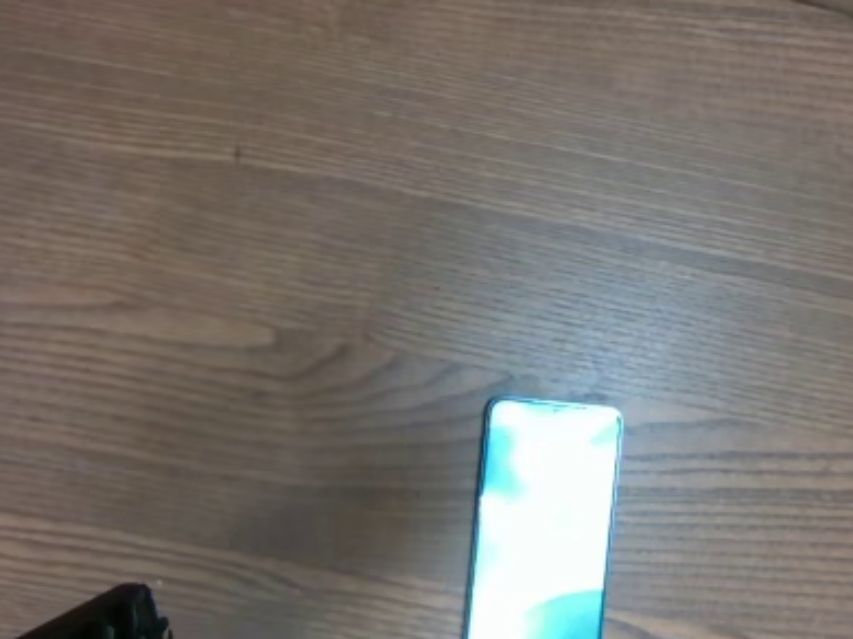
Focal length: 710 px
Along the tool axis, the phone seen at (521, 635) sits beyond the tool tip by 21.5 centimetres.
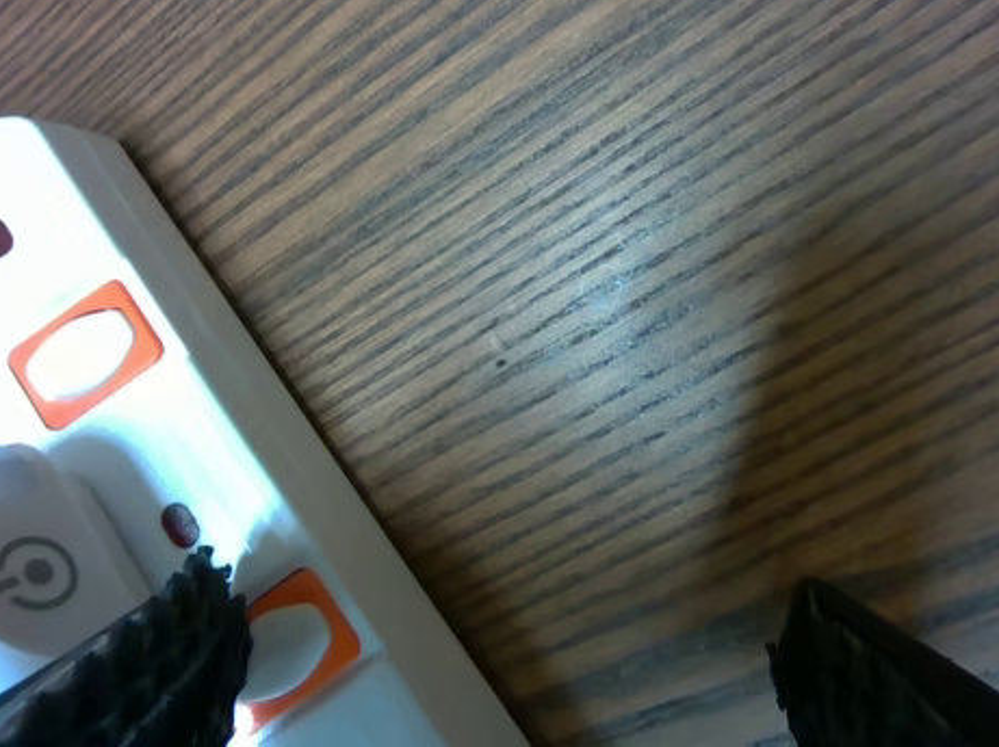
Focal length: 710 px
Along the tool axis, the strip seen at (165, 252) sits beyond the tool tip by 4.2 centimetres.
